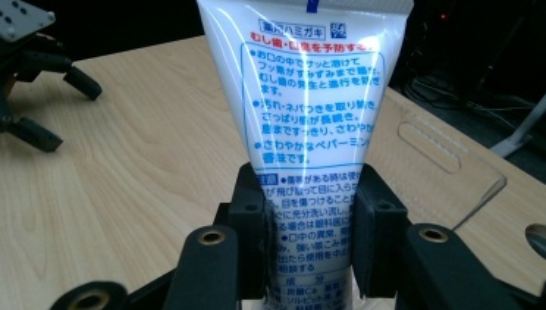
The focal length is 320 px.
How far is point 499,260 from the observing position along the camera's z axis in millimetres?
286

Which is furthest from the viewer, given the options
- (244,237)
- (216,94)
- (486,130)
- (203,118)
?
(486,130)

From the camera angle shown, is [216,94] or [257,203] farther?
[216,94]

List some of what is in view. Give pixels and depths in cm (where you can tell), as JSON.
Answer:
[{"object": "clear box", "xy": [443, 168]}, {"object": "white toothpaste tube", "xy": [298, 96], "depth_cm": 8.1}]

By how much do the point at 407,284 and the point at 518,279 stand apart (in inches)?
11.40

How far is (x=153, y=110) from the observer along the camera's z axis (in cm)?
39.2

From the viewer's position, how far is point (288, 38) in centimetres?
8.0

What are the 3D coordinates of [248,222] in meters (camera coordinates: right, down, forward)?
(-0.005, 0.016, 0.073)

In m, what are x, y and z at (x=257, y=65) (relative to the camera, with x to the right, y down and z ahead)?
(-0.004, -0.022, 0.080)

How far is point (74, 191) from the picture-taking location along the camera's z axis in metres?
0.299

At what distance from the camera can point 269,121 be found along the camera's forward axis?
0.267ft

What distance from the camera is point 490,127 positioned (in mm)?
1489

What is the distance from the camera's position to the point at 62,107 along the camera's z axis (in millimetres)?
381

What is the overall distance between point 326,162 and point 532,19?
187.7 cm

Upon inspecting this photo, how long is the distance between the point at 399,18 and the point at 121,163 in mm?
313

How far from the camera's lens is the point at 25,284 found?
9.31 inches

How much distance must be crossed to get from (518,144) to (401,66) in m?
0.673

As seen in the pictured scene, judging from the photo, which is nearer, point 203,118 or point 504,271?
point 504,271
